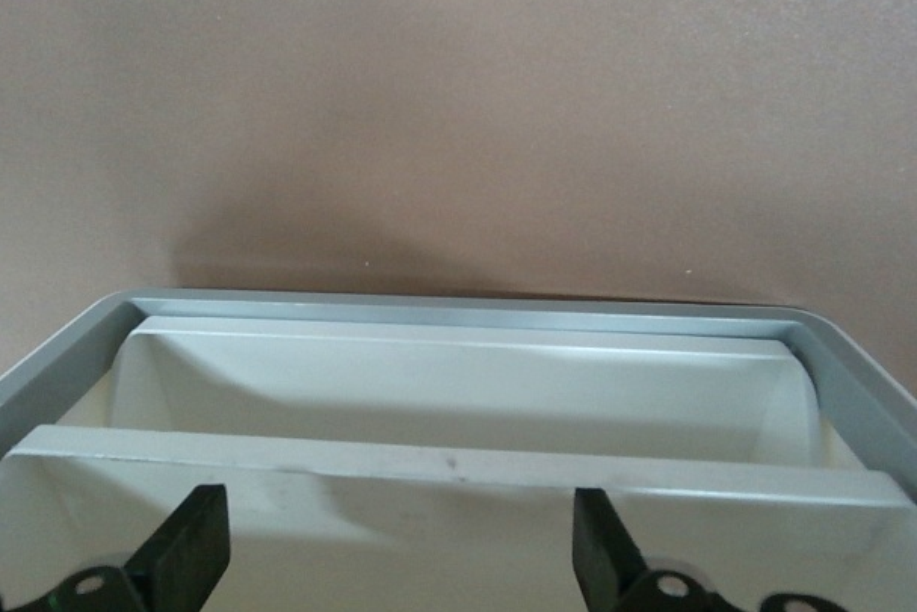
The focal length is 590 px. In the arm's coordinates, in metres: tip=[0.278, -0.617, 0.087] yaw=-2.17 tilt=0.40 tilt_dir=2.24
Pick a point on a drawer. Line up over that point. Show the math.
Drawer: at (450, 460)
Spot straight below the gripper: (401, 521)
Offset right in the image ~ 0.013 m
Offset up in the image ~ 0.020 m
Image right, in the arm's axes = (cos(yaw), sin(yaw)) = (cos(-2.17), sin(-2.17)) = (-0.564, -0.826)
Image up, in the arm's axes = (-sin(yaw), cos(yaw)) = (0.826, -0.564)
Move = offset right * image right + offset up * image up = 0.013 * (-0.564, -0.826) + 0.020 * (0.826, -0.564) = (0.009, -0.022) m
New position = tip + move = (0.278, -0.617) + (0.009, -0.022) = (0.287, -0.639) m
Distance to move = sqrt(0.009**2 + (-0.022)**2) = 0.024 m
Lined up already (within 0.02 m)? 0.024 >= 0.02, so no
